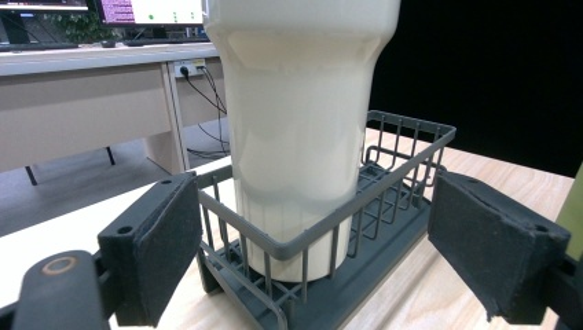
Give me the range from the camera to the spot at x=420, y=307.

About 22.5cm

please estimate depth for the tumbler at x=299, y=116
If something is missing from the image, reply 'N/A'.

About 14.0cm

Could you work out the distance between the spot at x=139, y=65 and the spot at x=165, y=114?

About 27.6cm

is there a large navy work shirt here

Nope

